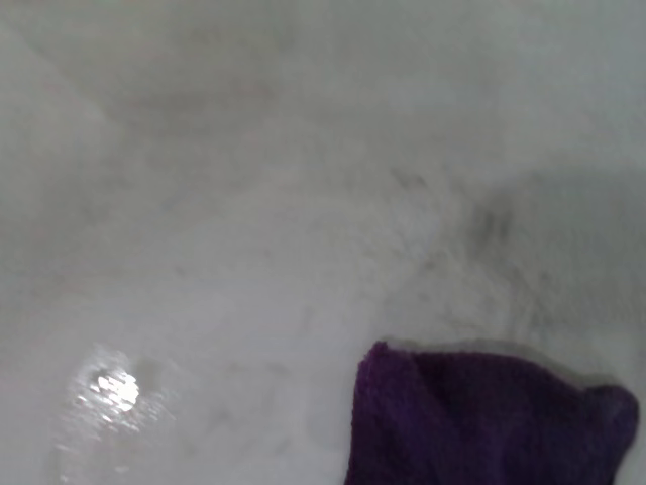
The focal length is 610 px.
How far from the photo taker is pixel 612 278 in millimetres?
204

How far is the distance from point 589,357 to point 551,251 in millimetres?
37

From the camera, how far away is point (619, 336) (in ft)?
0.672

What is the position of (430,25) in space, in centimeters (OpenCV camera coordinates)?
(3.4, -7.4, 20.8)

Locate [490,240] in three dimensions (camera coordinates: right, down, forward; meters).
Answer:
(0.054, -0.001, 0.208)

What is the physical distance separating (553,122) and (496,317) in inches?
2.71

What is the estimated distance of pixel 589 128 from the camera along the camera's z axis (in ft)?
0.677

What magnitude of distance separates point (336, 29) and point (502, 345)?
0.402ft

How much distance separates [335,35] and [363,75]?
0.056 ft

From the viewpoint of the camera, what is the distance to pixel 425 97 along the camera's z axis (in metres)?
0.211

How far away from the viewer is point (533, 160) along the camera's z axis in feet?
0.682

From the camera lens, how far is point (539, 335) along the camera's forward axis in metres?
0.206

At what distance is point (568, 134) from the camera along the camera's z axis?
207 mm

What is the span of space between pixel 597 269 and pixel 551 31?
7.9cm

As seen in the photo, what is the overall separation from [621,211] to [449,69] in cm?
7.4

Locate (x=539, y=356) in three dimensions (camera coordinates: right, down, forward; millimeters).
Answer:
(70, 38, 206)

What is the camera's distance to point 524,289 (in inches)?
8.14

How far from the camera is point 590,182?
206 mm
